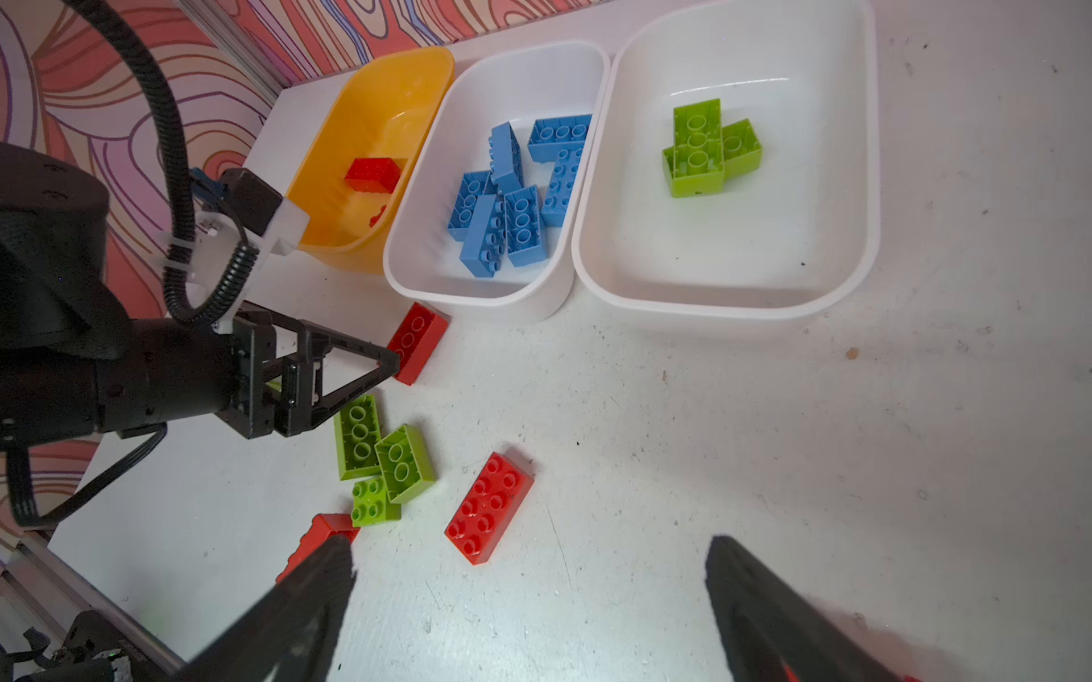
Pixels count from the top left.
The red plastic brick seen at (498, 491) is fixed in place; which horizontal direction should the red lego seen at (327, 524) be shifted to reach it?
Right.

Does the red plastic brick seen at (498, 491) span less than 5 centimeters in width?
Yes.

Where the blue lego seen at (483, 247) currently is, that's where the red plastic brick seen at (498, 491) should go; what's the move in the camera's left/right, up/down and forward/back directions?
Left: 1.8 centimeters, up: 17.4 centimeters and forward: 6.6 centimeters.

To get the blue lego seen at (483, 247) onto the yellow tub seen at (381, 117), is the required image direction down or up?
Up.

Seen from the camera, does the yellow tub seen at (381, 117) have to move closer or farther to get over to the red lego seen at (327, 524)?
Closer.

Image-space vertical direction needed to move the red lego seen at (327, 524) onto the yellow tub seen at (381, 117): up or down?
Up.

